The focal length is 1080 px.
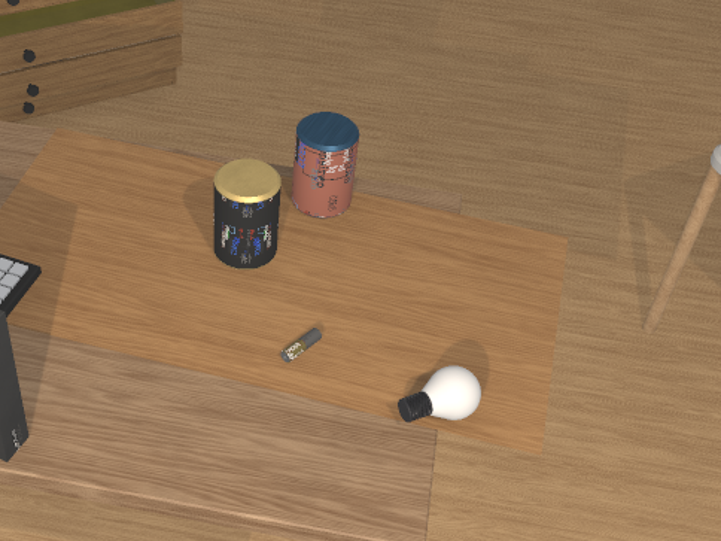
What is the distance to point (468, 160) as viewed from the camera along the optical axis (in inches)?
103.16

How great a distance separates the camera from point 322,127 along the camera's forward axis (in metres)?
1.255

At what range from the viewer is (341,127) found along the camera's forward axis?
4.131ft

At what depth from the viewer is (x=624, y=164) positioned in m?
2.667

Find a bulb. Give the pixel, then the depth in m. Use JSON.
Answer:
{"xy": [443, 397], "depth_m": 1.071}

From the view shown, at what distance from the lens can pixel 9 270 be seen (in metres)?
1.169

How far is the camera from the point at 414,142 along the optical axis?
2650 mm

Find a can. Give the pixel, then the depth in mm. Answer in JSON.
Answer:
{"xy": [324, 164], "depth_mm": 1245}

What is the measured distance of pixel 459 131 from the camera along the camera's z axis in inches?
106.23

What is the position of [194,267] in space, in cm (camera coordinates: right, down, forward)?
(-19.0, -0.3, 122.5)

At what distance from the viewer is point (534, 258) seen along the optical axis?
4.246 ft

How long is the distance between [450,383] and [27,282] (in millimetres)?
475

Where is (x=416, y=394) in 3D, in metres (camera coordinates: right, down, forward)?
(0.056, 0.124, 1.079)
